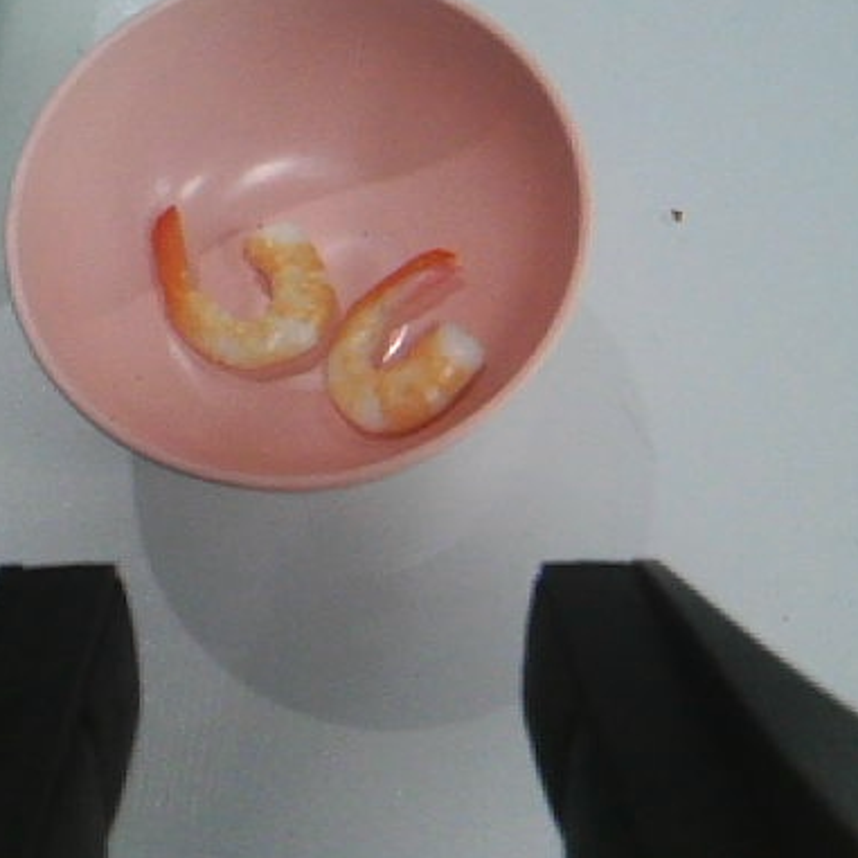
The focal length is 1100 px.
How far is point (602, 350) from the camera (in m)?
0.300
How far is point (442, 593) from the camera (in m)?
0.279
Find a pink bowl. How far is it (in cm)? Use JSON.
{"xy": [338, 102], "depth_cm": 30.7}
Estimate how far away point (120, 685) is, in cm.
10.4
